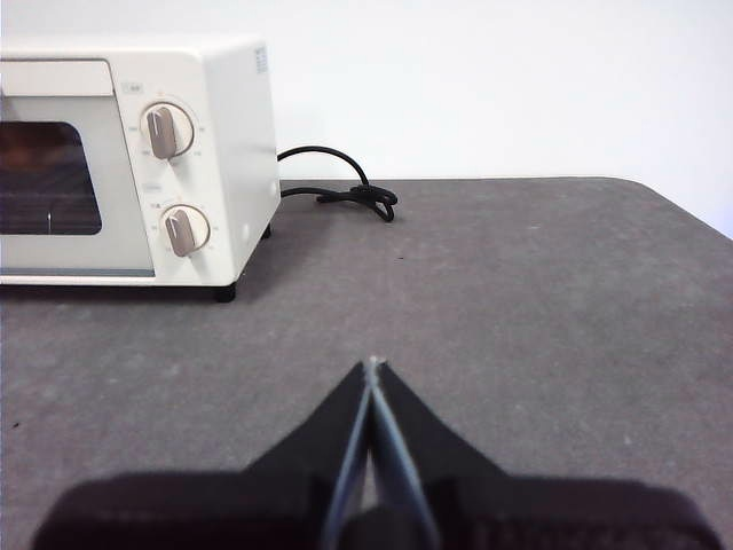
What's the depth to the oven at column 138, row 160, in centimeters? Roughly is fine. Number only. 37
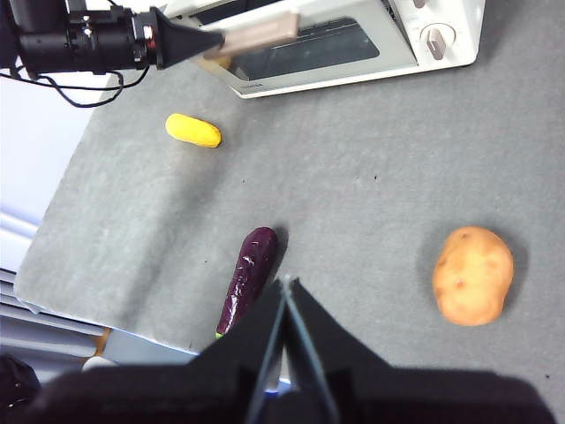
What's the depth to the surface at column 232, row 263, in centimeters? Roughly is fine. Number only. 56
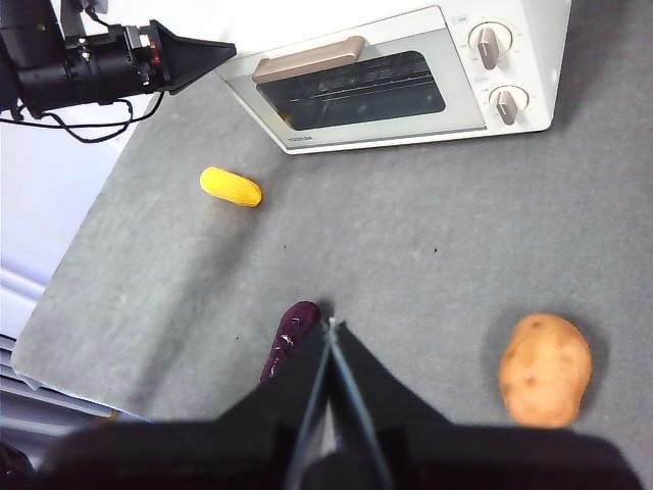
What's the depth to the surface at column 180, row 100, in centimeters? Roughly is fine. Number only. 100
